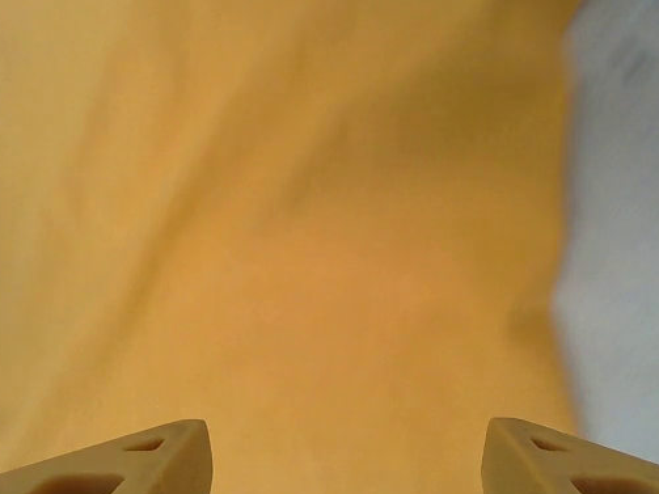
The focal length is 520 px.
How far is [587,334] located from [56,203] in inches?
9.28

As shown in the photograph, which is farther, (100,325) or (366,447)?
(100,325)

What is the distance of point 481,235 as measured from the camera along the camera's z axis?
17.0 cm

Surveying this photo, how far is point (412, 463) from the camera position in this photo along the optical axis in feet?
0.594

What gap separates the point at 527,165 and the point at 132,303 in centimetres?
17.4

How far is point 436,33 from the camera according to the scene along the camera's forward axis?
17.4 cm

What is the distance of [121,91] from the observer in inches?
9.14

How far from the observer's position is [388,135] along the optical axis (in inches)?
7.17

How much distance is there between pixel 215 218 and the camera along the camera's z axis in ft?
0.699

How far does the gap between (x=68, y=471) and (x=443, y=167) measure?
0.139 metres

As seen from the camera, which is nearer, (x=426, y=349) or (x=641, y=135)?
(x=641, y=135)

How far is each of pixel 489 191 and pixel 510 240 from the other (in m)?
0.017

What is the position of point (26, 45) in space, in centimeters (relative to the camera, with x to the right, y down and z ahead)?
(-14.8, -9.8, 25.6)

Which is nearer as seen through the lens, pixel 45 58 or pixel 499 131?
pixel 499 131

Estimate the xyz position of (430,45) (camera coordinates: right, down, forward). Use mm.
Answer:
(34, -69, 176)

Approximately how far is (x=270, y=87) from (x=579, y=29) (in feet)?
0.358

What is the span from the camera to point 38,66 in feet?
0.831

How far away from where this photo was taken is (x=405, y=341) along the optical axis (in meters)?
0.181

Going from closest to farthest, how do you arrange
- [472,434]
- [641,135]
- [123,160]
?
[641,135]
[472,434]
[123,160]

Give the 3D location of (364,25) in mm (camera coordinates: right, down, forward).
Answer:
(13, -79, 185)

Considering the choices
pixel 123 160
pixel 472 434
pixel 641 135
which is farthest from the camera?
pixel 123 160

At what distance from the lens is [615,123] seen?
15.3cm

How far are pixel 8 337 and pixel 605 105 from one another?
0.943ft
